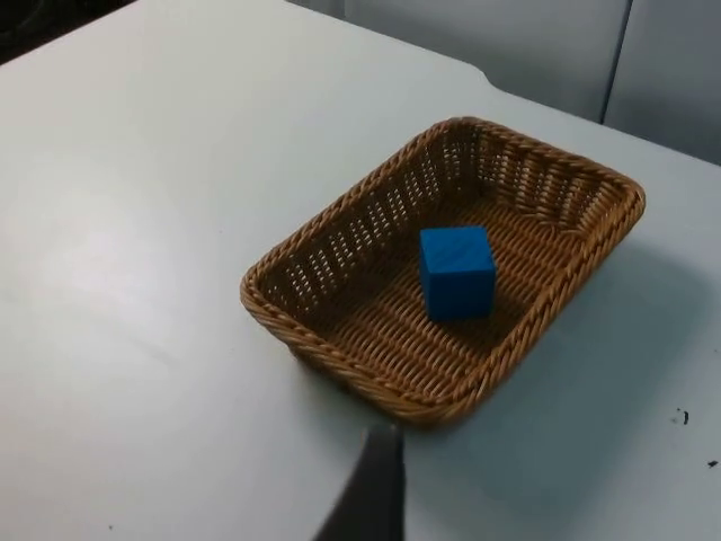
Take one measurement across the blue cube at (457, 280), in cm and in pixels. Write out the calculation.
Real size ≈ 6.7 cm
Opposite edges: (455, 228), (460, 318)
Size in pixels = √((460 - 455)² + (318 - 228)²) = 90 px
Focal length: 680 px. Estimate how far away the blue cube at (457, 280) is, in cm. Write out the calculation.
Depth = focal length · real size / size in pixels = 680 · 6.7 / 90 = 50.6 cm
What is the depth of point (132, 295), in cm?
55.9
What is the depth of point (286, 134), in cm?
70.8
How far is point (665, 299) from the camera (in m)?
0.54
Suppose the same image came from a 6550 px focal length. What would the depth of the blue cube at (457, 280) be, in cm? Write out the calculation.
Depth = focal length · real size / size in pixels = 6550 · 6.7 / 90 = 487.6 cm
